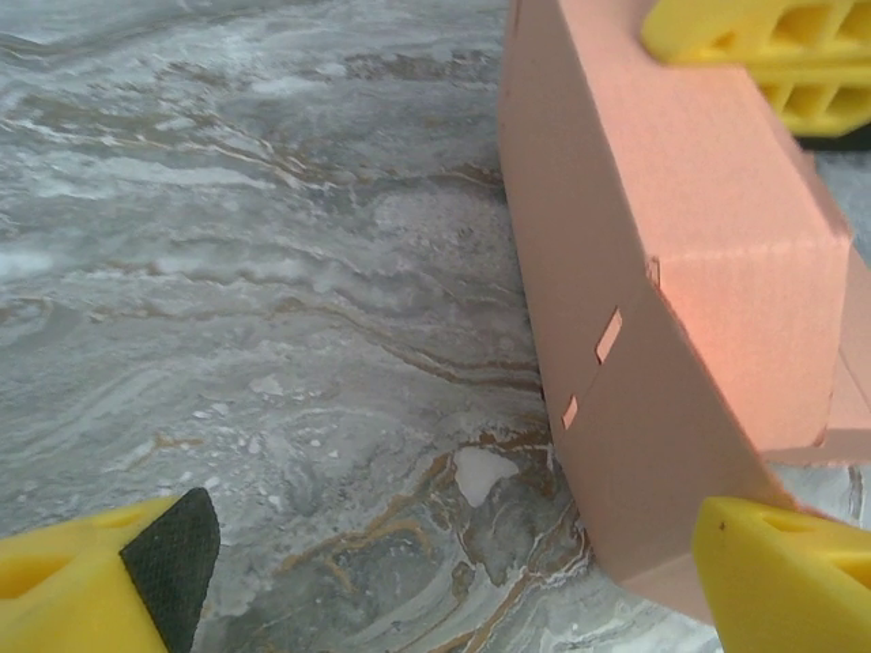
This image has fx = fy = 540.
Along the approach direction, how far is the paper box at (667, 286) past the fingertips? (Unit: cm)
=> ~2.7 centimeters
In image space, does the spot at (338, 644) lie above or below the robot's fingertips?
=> below
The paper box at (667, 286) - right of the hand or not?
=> yes
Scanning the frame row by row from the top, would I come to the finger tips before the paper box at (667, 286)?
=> no
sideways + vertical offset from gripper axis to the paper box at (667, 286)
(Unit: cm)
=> right: 4.1 centimeters, up: 3.5 centimeters
